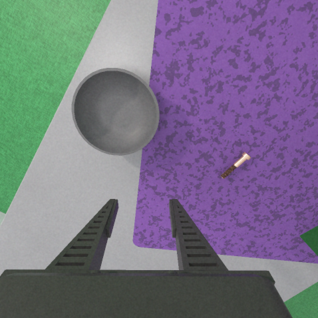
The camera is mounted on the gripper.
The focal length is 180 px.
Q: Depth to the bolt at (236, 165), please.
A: 26.9 centimeters
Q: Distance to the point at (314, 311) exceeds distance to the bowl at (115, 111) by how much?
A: 152.1 centimeters
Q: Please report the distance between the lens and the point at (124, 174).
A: 28.3 centimeters
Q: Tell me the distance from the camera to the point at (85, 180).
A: 28.5 centimeters
